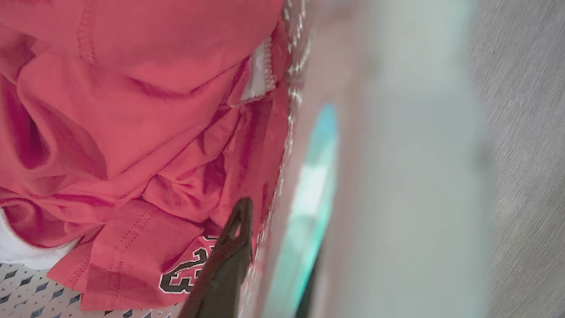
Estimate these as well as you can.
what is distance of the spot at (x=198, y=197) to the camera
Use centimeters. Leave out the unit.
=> 12.7
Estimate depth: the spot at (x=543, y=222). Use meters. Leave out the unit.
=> 0.432
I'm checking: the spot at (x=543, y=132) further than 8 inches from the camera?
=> Yes.
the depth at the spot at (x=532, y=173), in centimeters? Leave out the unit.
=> 41.3
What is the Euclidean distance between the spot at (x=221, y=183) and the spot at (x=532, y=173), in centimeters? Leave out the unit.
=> 50.0
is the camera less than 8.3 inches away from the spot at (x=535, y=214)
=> No.
